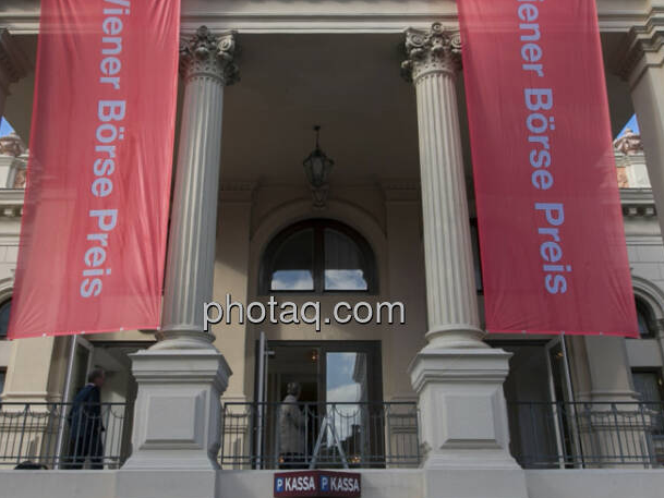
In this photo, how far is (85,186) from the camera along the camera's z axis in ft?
27.3

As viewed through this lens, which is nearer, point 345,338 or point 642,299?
point 345,338

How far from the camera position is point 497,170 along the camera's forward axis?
8499 millimetres

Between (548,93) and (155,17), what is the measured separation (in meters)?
5.14

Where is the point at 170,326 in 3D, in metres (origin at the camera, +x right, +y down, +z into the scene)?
(-1.83, 0.86, 7.95)

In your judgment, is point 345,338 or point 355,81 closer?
point 355,81

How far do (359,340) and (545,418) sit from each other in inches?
144

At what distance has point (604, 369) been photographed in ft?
45.1

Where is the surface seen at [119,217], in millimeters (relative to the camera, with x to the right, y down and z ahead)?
(-2489, -380, 8177)

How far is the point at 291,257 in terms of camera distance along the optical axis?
1428cm

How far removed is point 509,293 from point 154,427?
4138 millimetres

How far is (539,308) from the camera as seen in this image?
8026mm

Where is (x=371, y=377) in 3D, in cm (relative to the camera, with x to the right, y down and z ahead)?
(72, 238, 1327)

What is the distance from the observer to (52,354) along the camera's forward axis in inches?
548

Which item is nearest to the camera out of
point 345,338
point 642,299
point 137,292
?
point 137,292

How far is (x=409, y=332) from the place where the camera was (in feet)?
43.6

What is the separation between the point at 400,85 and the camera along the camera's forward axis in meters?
11.0

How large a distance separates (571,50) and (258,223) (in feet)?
23.4

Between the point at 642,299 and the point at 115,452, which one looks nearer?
the point at 115,452

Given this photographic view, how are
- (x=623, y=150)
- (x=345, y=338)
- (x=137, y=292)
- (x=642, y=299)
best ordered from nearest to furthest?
(x=137, y=292) < (x=345, y=338) < (x=642, y=299) < (x=623, y=150)

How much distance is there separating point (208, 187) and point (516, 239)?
3783mm

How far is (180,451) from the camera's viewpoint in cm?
724

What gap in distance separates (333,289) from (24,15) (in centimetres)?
732
